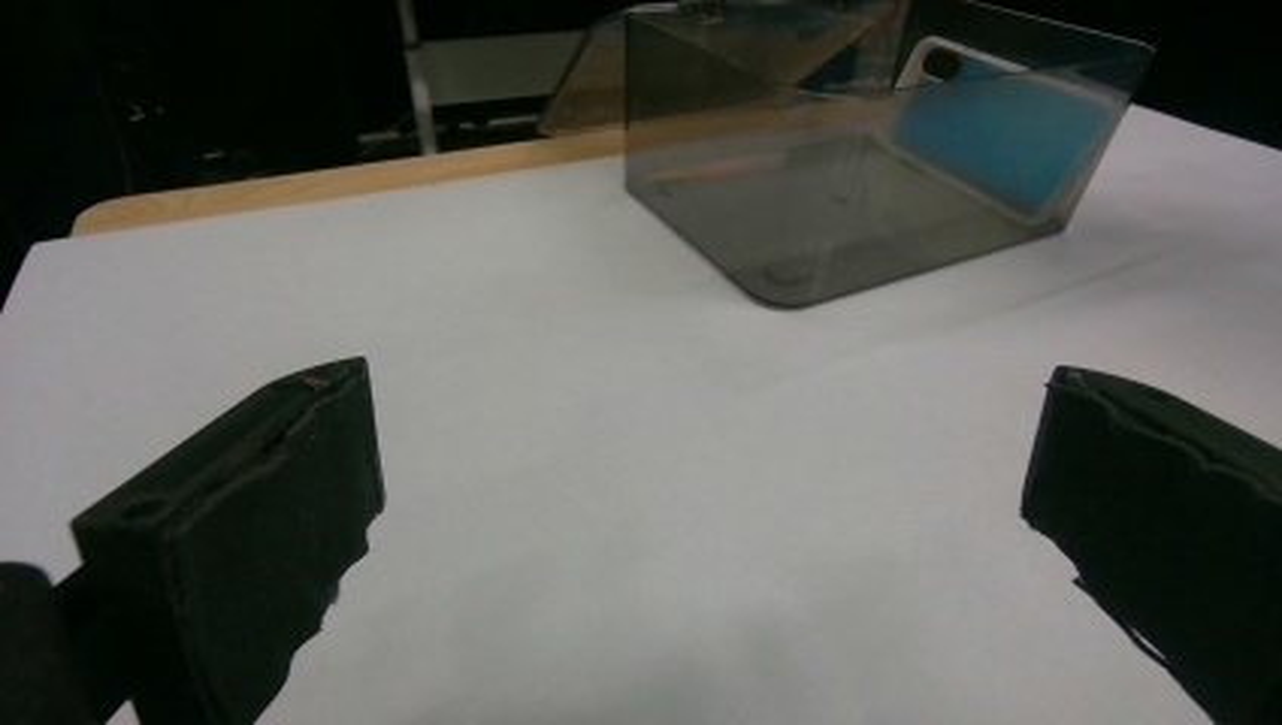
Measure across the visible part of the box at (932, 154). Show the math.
Physical span ≈ 25.9 cm
Endpoints: (627, 154), (1105, 154)
Span in pixels = 1105 − 627 = 478 px
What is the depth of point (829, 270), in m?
0.300
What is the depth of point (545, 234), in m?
0.358
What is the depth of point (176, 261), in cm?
32.2
